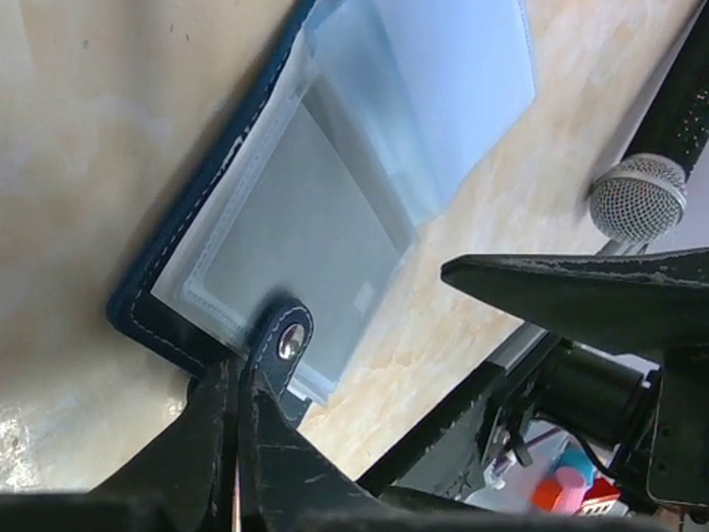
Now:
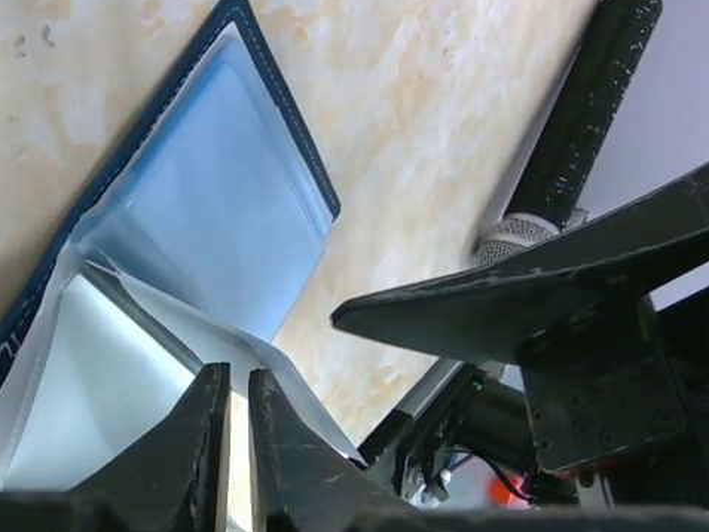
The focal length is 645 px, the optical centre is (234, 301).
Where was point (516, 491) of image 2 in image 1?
[603, 466]
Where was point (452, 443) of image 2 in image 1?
[537, 409]
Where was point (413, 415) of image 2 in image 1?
[506, 368]
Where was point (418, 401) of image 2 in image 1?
[510, 355]
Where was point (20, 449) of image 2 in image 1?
[246, 176]
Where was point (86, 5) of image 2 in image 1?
out of view
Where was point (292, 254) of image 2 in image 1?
[492, 77]
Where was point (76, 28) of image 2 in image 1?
out of view
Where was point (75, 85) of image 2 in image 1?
out of view
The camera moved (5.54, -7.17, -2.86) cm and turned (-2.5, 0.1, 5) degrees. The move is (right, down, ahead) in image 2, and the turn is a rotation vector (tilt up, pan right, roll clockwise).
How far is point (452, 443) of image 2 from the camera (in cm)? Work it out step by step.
In image 1: (537, 409)
Lens distortion: small
Corrected for the turn = (537, 409) rotated by (2.5, -0.1, -5) degrees = (541, 354)
Disparity in x = 541 − 452 = 89 px
Pixels from centre = 541 − 234 = 307 px
Depth = (focal length × move right − pixels from centre × move ahead) / disparity = (645 × 5.54 − 307 × (-2.86)) / 89 = (3573.3 − (-878.02)) / 89 = 4451.32 / 89 = 50.0 cm
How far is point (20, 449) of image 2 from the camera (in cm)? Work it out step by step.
In image 1: (246, 176)
Lens distortion: small
Corrected for the turn = (246, 176) rotated by (2.5, -0.1, -5) degrees = (233, 146)
Disparity in y = 146 − 449 = -303 px
Pixels from centre = 146 − 301 = -155 px
Depth = (focal length × move down − pixels from centre × move ahead) / disparity = (645 × (-7.17) − (-155) × (-2.86)) / (-303) = (-4624.65 − 443.3) / (-303) = -5067.95 / (-303) = 16.7 cm
